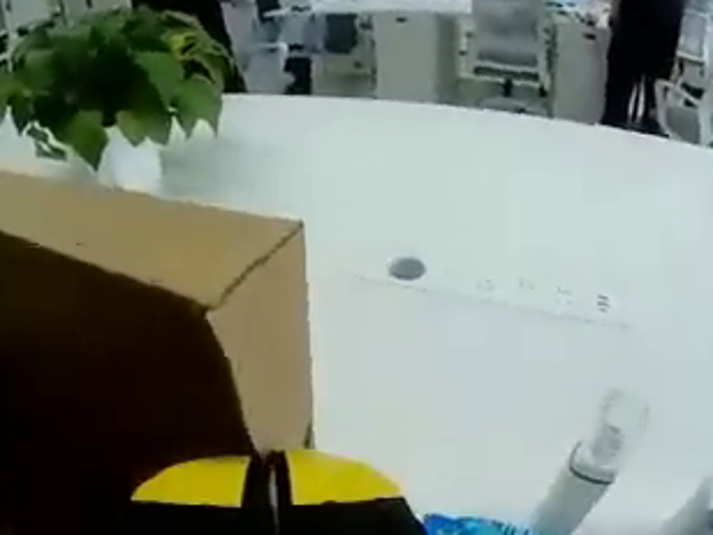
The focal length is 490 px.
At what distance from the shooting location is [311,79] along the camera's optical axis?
3605mm

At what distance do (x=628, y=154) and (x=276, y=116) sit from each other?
69.7 cm

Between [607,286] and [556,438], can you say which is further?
[607,286]

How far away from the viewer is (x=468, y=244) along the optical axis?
21.55 inches

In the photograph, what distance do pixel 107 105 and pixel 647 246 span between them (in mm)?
704

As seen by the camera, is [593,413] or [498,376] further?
[498,376]

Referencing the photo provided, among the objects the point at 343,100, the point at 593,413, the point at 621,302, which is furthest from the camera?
the point at 343,100

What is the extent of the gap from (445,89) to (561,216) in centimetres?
273.1

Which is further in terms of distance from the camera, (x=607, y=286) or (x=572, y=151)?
(x=572, y=151)

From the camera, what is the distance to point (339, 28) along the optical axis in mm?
4111

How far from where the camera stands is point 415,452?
331mm

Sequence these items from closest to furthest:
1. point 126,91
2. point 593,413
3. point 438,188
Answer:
point 593,413 → point 126,91 → point 438,188

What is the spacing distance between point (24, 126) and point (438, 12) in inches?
110.81

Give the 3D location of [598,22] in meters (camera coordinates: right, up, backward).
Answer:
(1.441, 1.326, -2.276)

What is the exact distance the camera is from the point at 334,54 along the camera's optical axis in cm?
424.1

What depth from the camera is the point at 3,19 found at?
4.511 metres

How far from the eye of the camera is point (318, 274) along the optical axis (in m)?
0.511

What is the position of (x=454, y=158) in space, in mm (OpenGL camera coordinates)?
(159, 168, -748)

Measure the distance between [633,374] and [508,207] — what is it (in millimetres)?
300

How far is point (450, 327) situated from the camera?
43.9cm

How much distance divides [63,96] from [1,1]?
6.469m

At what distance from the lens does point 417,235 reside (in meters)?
0.568

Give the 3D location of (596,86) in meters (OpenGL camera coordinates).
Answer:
(1.431, 0.993, -2.451)
